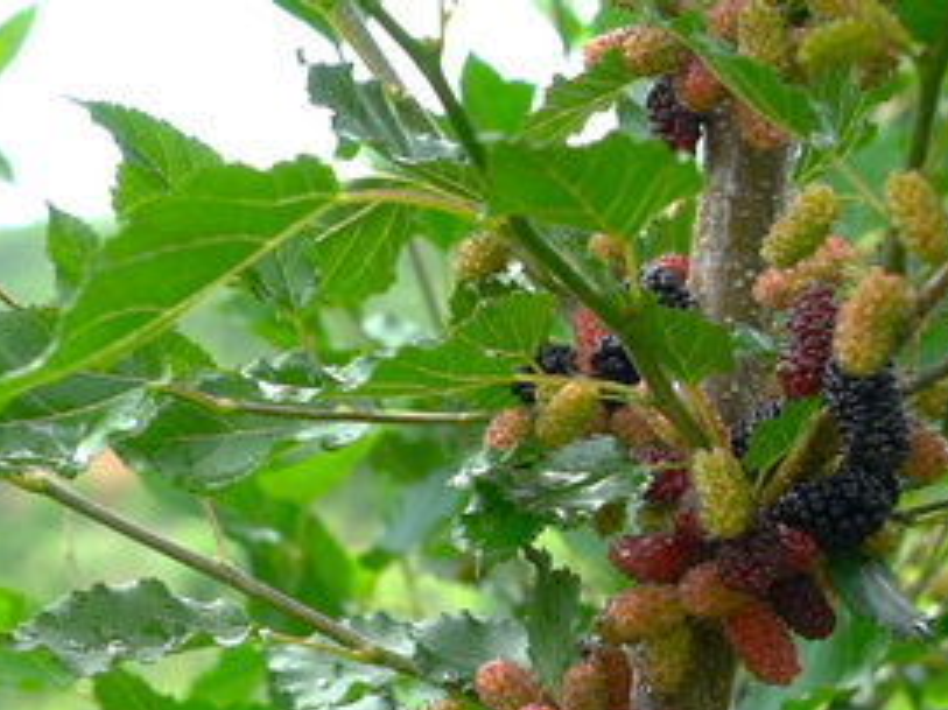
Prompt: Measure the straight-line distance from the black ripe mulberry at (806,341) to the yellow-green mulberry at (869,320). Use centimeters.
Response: 5 centimeters

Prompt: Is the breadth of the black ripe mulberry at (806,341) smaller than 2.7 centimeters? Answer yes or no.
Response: yes

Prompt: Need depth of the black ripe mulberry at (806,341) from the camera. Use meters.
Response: 0.63 meters

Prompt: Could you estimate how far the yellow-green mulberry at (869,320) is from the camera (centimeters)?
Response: 59 centimeters

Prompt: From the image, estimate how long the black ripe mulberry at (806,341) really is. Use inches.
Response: 1 inch

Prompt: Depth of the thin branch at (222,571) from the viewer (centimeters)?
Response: 72 centimeters

